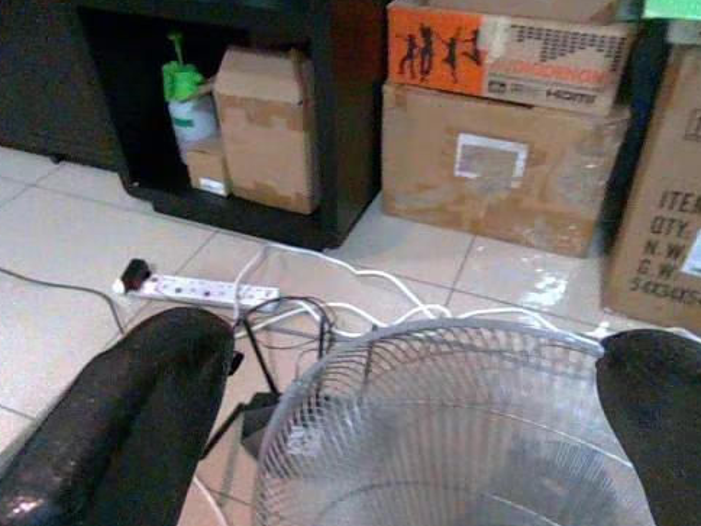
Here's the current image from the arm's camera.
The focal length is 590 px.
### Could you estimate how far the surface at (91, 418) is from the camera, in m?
0.065 metres

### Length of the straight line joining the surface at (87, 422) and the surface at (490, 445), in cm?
36.1 centimetres

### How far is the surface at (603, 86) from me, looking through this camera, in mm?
923 millimetres

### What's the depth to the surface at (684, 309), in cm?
92.4 centimetres

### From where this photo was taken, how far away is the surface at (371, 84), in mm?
1052 millimetres

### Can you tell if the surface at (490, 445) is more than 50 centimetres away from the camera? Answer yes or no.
No

